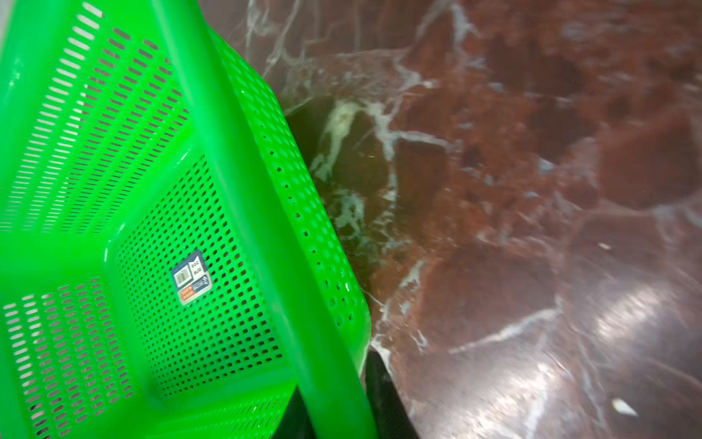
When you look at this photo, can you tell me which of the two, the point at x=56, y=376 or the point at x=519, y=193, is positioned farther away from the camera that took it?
the point at x=56, y=376
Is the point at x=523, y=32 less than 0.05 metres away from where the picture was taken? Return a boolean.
false
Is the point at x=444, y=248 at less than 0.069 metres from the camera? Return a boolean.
false
